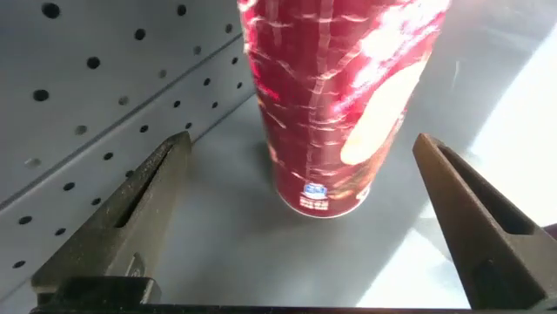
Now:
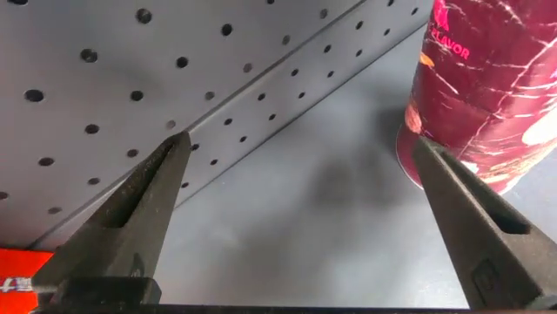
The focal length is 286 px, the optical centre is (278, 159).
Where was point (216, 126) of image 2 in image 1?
[94, 162]
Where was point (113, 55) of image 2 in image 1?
out of view
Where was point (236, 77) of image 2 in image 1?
[111, 110]
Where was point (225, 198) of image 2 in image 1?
hidden
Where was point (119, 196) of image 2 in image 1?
on the gripper
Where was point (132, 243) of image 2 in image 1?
on the gripper
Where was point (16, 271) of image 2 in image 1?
out of view
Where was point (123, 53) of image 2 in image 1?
out of view
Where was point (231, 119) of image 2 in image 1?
[111, 154]
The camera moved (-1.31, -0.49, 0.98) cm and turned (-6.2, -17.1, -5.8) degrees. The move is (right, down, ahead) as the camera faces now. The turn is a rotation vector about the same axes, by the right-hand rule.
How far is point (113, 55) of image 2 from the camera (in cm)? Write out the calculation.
In image 1: out of view, so can't triangulate
Depth ≈ 10.2 cm
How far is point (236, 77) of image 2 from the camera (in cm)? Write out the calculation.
In image 1: (111, 110)
Lens distortion: small
Without the rotation = (111, 110) rotated by (6.2, 17.1, 5.8) degrees = (215, 73)
Shift in x = 215 - 236 = -21 px
Pixels from centre = 215 - 278 = -63 px
Depth = (focal length * move right - pixels from centre * move ahead) / shift = (286 * (-1.31) - (-63) * 0.98) / (-21) = (-374.66 - (-61.74)) / (-21) = -312.92 / (-21) = 14.9 cm
